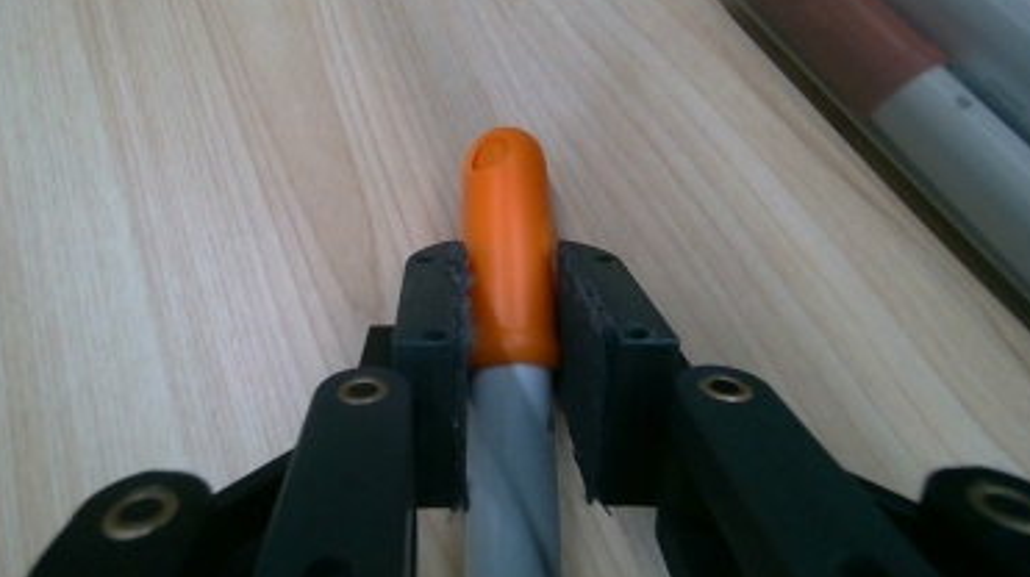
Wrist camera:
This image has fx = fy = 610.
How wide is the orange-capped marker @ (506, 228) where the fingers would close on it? Approximately 1.3 centimeters.
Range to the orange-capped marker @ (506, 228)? 9.3 centimeters or so.
